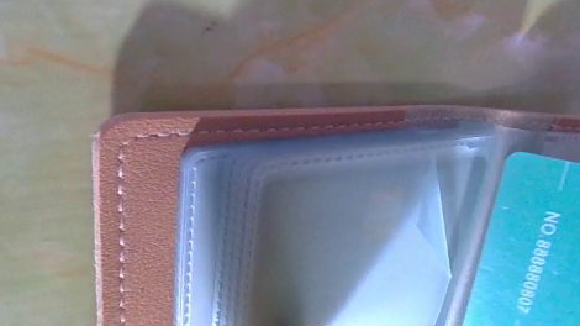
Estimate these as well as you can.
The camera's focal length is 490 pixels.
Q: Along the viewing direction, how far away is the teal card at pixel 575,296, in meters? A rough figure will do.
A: about 0.10 meters
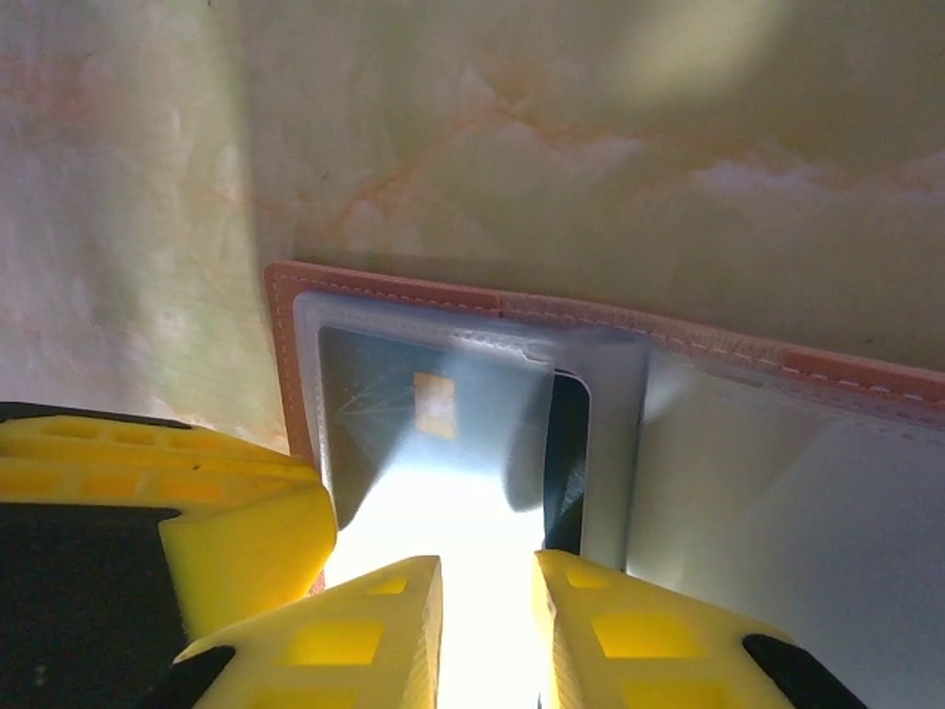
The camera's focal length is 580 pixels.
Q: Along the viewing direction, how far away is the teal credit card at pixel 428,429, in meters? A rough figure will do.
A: about 0.11 meters
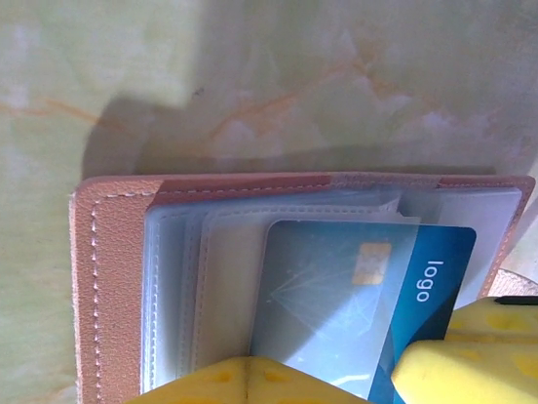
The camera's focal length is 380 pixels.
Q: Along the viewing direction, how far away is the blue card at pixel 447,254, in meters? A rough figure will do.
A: about 0.09 meters
